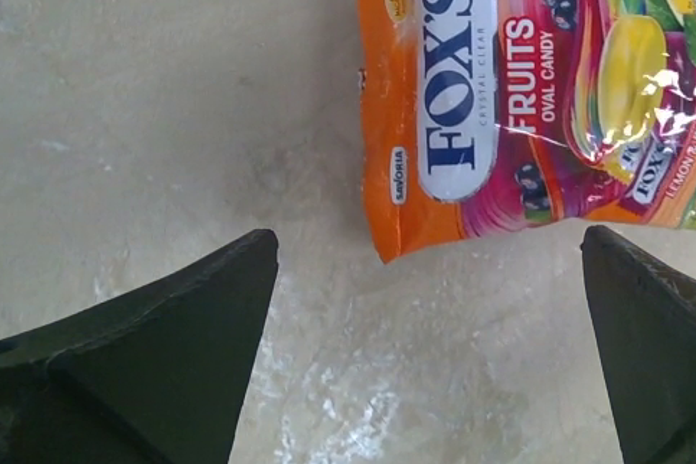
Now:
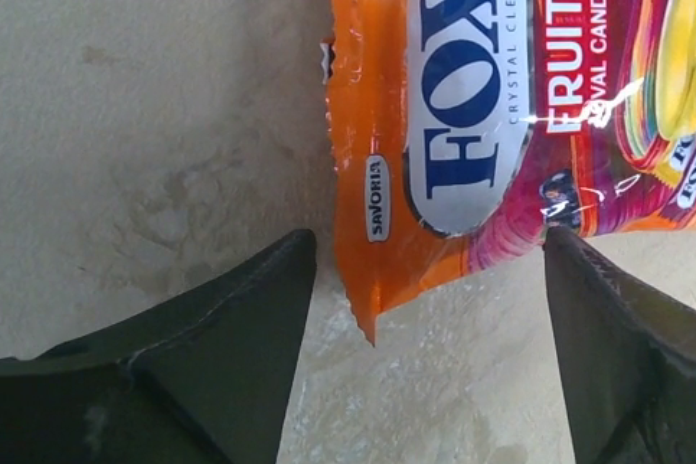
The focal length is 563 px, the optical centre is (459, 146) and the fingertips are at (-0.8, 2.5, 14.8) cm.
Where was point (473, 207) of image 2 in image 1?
[461, 183]
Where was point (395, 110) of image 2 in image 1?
[411, 117]
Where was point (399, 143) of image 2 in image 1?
[413, 138]
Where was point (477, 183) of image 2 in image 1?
[461, 165]
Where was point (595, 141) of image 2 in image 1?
[550, 142]
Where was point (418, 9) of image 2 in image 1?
[422, 52]
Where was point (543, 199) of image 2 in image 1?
[519, 185]
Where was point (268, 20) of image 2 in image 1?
[339, 62]
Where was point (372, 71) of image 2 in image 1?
[396, 91]
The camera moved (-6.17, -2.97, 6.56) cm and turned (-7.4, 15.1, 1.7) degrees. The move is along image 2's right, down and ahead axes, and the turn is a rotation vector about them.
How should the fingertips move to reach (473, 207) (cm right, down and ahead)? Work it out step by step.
In image 1: (461, 183)
Lens distortion: small
Corrected for the turn = (461, 183) rotated by (7.4, -15.1, -1.7) degrees = (309, 112)
Shift in x = 309 - 473 = -164 px
Pixels from centre = 309 - 459 = -150 px
Depth = (focal length * move right - pixels from centre * move ahead) / shift = (563 * (-6.17) - (-150) * 6.56) / (-164) = (-3473.71 - (-984)) / (-164) = -2489.71 / (-164) = 15.2 cm
Right of the camera = (x - centre x) * depth / focal length = (473 - 459) * 15.2 / 563 = 0.4 cm
Down from the camera = (y - centre y) * depth / focal length = (207 - 146) * 15.2 / 563 = 1.6 cm
From the fingertips = (right, down, depth) - fingertips = (0.4, 1.6, 15.2) - (-0.8, 2.5, 14.8) = (1.2, -0.9, 0.4) cm
Is that point where the fingertips would close? maybe
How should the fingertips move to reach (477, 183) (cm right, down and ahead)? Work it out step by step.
In image 1: (461, 165)
Lens distortion: small
Corrected for the turn = (461, 165) rotated by (7.4, -15.1, -1.7) degrees = (308, 93)
Shift in x = 308 - 477 = -169 px
Pixels from centre = 308 - 459 = -151 px
Depth = (focal length * move right - pixels from centre * move ahead) / shift = (563 * (-6.17) - (-151) * 6.56) / (-169) = (-3473.71 - (-990.56)) / (-169) = -2483.15 / (-169) = 14.7 cm
Right of the camera = (x - centre x) * depth / focal length = (477 - 459) * 14.7 / 563 = 0.5 cm
Down from the camera = (y - centre y) * depth / focal length = (183 - 146) * 14.7 / 563 = 1.0 cm
From the fingertips = (right, down, depth) - fingertips = (0.5, 1.0, 14.7) - (-0.8, 2.5, 14.8) = (1.3, -1.5, -0.1) cm
Is that point where the fingertips would close? maybe
